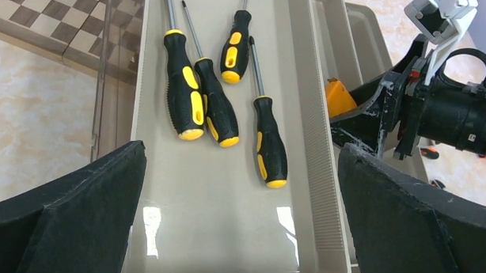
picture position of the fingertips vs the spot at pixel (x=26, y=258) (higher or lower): higher
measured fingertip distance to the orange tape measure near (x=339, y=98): 29cm
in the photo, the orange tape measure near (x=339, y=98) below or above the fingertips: above
